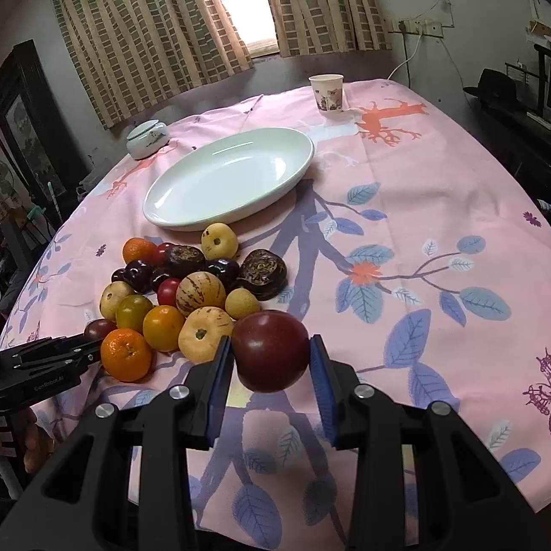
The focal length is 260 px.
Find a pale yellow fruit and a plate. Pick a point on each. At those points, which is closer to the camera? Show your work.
Pale yellow fruit: pixel (242, 303), depth ~ 19.8 cm
Plate: pixel (237, 175), depth ~ 36.5 cm
Comparison: 19.8 < 36.5
Closer to the camera: pale yellow fruit
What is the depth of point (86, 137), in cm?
121.9
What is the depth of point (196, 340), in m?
0.180
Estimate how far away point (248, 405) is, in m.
0.162
